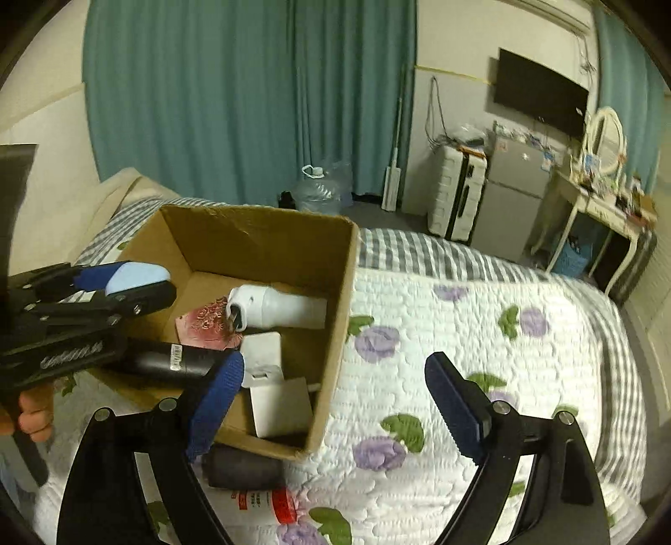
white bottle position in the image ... x=277, y=312
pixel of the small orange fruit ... not visible
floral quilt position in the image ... x=482, y=336
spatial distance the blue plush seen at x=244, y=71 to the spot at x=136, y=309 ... not found
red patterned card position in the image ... x=206, y=325
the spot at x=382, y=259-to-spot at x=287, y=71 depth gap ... 111.6 cm
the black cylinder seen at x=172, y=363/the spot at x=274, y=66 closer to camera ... the black cylinder seen at x=172, y=363
